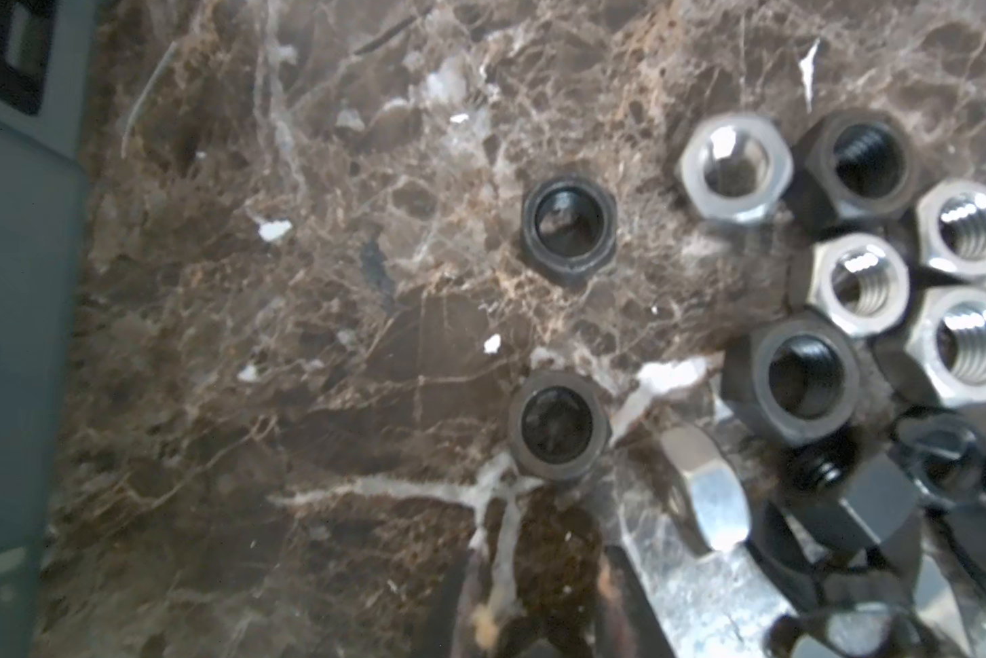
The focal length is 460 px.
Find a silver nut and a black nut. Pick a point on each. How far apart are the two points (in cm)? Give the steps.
Silver nut: at (851, 273), depth: about 10.5 cm
Black nut: at (788, 386), depth: about 10.2 cm
Difference across the image: about 2.9 cm
Depth difference = 10.5 - 10.2 = 0.3 cm
Distance = sqrt(difference across the image^2 + depth difference^2) = sqrt(2.9^2 + 0.3^2) = 2.9 cm
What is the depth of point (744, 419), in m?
0.102
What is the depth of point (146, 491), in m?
0.098
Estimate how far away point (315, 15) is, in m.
0.113
